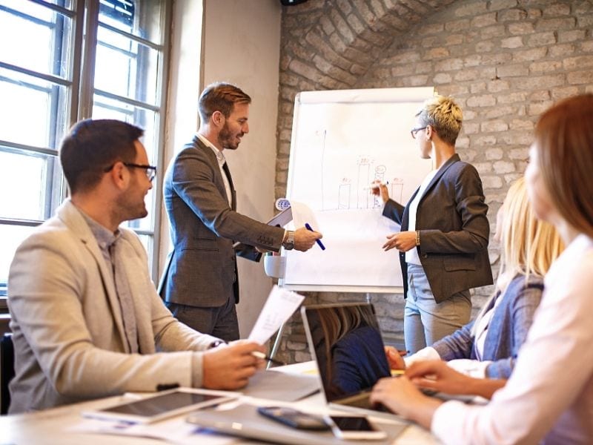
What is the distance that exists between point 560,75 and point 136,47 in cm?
270

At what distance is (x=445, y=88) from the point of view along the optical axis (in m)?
4.61

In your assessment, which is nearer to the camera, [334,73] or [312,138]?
[312,138]

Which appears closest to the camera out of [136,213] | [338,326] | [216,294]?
[338,326]

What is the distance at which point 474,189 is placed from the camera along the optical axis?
10.1 feet

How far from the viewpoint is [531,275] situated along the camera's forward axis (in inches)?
61.4

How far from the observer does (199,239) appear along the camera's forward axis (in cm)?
299

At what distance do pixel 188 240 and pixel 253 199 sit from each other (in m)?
1.77

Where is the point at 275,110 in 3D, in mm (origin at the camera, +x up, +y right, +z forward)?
(828, -156, 4938)

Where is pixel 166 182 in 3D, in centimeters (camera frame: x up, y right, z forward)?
(18, -59, 305)

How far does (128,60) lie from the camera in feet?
13.7

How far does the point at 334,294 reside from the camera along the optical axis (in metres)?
4.86

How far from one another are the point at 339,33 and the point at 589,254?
3.83 metres

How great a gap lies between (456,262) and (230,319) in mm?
1079

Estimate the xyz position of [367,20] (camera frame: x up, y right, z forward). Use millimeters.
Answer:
(1370, 480, 4543)

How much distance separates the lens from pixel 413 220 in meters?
3.28

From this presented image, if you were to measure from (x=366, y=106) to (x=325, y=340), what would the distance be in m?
2.70

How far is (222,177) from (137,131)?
130cm

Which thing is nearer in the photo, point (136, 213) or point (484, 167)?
point (136, 213)

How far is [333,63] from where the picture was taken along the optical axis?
474cm

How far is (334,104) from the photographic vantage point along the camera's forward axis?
403 centimetres

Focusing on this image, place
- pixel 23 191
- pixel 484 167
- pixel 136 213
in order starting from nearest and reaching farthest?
pixel 136 213
pixel 23 191
pixel 484 167

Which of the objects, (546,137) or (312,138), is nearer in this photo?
(546,137)
